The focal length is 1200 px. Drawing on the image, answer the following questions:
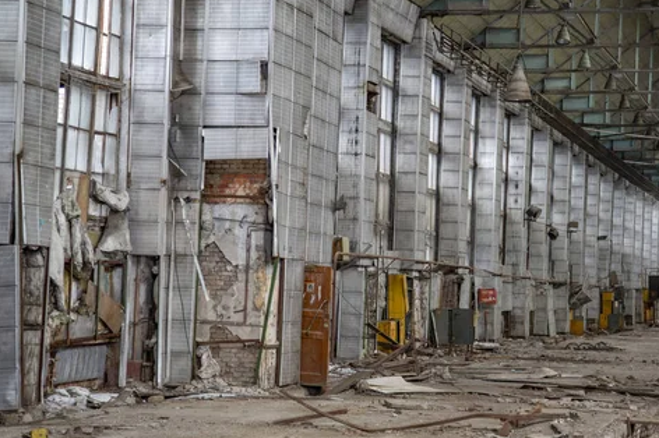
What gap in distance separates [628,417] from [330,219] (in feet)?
22.6

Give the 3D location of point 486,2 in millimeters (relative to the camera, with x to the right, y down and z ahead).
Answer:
(3892, -5381, 29733)

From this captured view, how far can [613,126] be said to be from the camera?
45.0 m

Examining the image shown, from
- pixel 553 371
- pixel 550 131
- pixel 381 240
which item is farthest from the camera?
pixel 550 131

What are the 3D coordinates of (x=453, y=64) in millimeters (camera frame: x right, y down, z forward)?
(3386, -4228, 32909)

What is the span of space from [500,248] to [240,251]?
2283 centimetres

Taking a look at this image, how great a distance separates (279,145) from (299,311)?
2804mm

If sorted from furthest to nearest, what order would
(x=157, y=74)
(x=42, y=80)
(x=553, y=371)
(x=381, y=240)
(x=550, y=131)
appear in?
(x=550, y=131)
(x=381, y=240)
(x=553, y=371)
(x=157, y=74)
(x=42, y=80)

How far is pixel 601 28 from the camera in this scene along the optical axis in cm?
4033

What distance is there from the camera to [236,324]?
18589mm

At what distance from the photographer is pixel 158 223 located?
58.9 ft

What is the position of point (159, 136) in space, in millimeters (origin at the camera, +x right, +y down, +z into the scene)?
(-2531, -1240, 18001)

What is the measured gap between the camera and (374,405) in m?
17.3

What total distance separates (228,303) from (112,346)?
1.91 meters

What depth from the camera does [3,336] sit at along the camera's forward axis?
14353 mm

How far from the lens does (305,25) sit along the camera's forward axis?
19.5 metres

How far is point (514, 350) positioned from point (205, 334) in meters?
17.0

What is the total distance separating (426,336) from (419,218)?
336 cm

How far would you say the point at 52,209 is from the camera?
15089mm

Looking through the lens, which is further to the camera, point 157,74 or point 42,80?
point 157,74

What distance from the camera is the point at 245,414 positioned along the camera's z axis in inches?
610

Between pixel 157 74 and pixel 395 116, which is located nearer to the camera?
pixel 157 74
